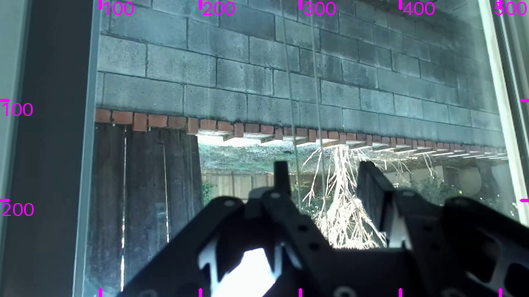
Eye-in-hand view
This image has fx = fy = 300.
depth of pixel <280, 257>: 11 centimeters
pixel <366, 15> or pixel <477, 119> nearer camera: pixel <366, 15>
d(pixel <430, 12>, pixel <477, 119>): 121 centimeters
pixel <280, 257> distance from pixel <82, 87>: 15 centimeters
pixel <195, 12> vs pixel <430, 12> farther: pixel <430, 12>
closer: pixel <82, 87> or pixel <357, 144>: pixel <82, 87>
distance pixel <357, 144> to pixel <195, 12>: 146 centimeters
